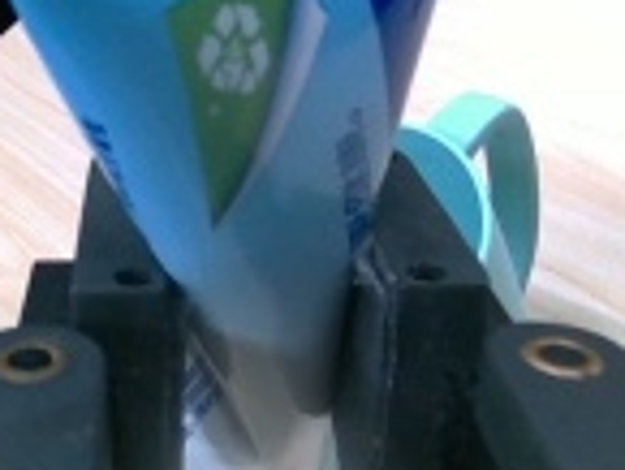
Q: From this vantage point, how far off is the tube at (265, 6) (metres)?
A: 0.068
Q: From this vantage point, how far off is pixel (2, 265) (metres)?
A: 0.449
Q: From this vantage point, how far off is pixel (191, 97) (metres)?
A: 0.067
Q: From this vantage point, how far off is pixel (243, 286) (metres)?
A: 0.082
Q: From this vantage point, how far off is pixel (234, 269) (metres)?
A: 0.080
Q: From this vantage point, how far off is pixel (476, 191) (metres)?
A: 0.243
